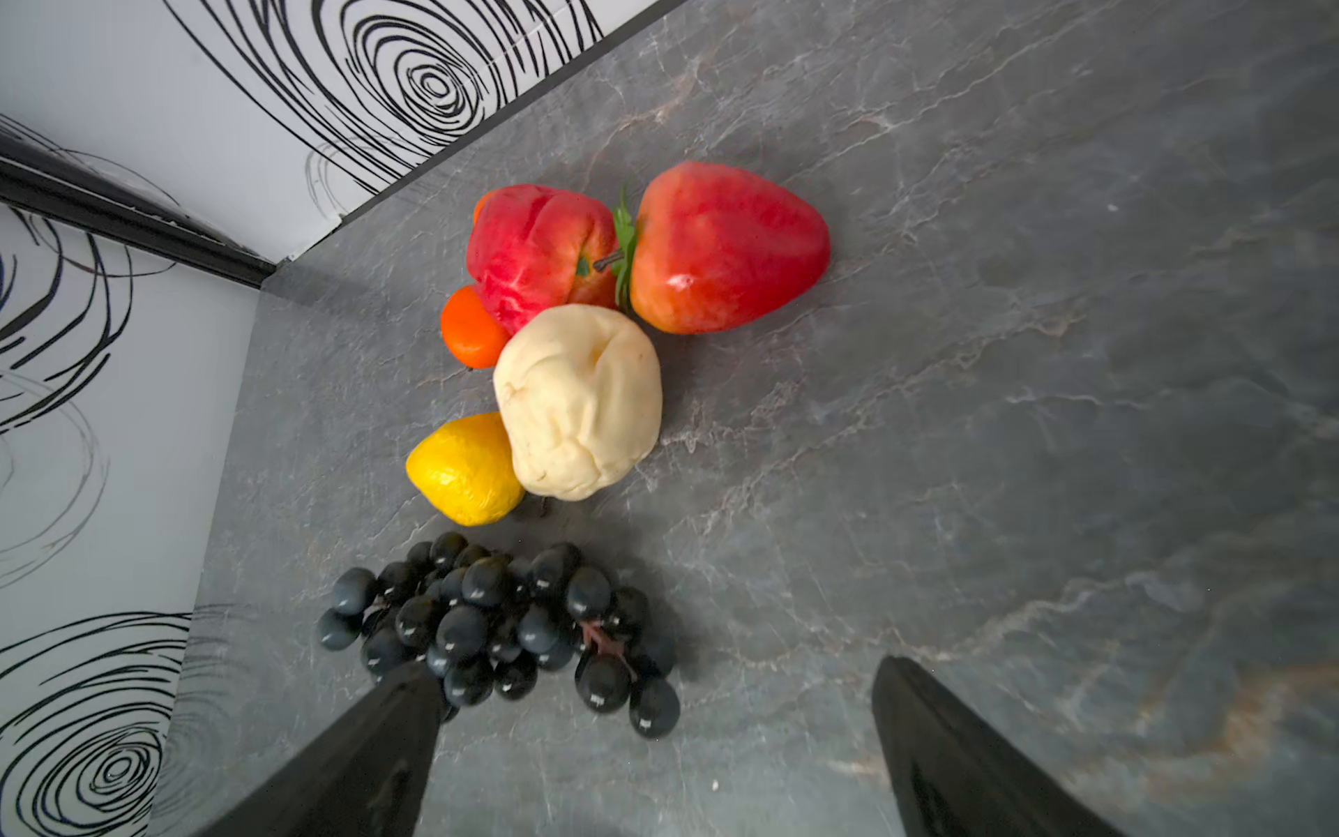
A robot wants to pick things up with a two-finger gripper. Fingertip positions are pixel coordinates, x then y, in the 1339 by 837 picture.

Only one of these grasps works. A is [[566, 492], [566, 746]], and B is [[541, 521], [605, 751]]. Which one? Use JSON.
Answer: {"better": "B", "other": "blocked"}

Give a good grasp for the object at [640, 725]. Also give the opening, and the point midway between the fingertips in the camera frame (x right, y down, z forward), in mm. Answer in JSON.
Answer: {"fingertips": [[530, 529], [610, 745]], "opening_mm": 85, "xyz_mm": [-36, 78, 189]}

